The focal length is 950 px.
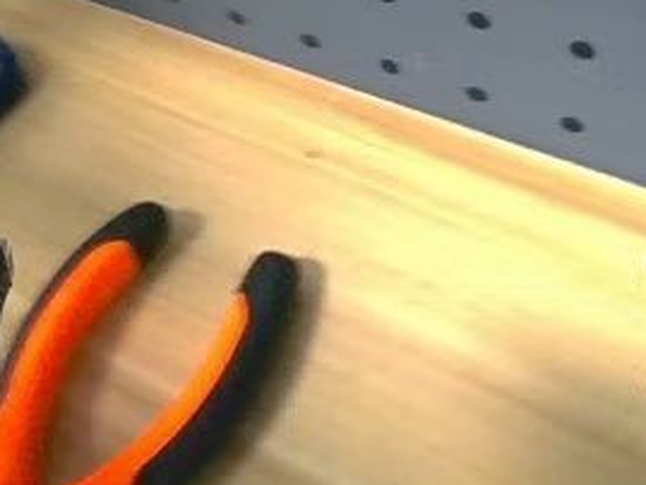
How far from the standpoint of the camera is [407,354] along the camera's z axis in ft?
0.712

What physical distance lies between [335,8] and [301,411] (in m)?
0.104

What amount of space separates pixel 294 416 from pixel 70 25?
15.6cm

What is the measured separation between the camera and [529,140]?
0.810ft

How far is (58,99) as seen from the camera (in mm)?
278

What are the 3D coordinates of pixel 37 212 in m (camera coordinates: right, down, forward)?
(-0.078, -0.008, 0.253)

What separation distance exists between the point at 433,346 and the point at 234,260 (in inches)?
2.14

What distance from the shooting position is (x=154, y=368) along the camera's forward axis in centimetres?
22.2

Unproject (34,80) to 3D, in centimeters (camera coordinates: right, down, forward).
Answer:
(-8.9, -5.0, 28.4)

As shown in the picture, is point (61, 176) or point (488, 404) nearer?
point (488, 404)

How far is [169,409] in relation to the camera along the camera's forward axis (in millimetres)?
204

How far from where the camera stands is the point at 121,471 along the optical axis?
0.639 ft

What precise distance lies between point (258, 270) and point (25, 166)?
86 mm

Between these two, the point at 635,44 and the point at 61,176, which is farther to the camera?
the point at 61,176

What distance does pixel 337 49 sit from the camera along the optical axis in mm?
257

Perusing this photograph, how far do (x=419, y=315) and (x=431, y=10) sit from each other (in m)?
0.073

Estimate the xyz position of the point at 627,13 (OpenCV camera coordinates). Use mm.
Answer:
(63, -48, 202)

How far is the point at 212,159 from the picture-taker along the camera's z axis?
25.7 centimetres

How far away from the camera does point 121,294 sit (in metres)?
0.235

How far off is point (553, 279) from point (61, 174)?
0.439ft
